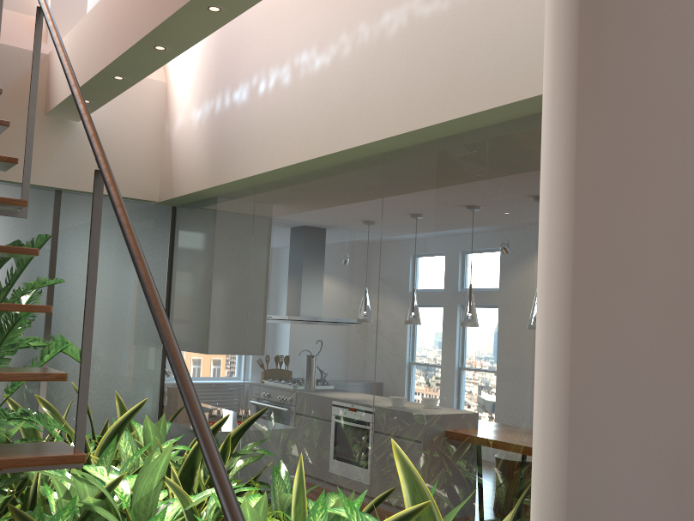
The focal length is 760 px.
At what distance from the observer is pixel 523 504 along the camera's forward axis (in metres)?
2.53

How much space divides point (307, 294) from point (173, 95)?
2060mm

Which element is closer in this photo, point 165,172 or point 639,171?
point 639,171

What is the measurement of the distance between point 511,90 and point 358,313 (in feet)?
4.20

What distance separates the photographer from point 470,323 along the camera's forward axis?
281 cm

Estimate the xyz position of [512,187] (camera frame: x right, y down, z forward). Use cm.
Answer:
(59, -26, 270)

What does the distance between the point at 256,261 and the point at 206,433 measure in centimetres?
302

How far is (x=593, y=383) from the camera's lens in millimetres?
1206

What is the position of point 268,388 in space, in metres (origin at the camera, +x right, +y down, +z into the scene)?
(-0.41, 0.67, 4.01)

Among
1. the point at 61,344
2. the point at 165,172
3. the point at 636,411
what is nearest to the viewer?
the point at 636,411

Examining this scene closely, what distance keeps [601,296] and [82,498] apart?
2.27 m

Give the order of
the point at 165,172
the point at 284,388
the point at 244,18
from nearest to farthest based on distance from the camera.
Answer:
the point at 284,388 → the point at 244,18 → the point at 165,172

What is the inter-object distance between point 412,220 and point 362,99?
0.57 m

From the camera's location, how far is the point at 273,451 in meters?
3.91

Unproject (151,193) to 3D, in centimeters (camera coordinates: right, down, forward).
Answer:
(-131, -45, 512)

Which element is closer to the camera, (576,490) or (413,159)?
(576,490)

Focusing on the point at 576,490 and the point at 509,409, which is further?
the point at 509,409

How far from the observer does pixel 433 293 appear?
9.83ft

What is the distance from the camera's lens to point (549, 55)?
1.36m

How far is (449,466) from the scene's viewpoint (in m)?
2.84

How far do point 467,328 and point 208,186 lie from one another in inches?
87.1

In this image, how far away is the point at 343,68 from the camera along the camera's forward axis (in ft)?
11.2

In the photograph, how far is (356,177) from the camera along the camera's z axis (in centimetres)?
351
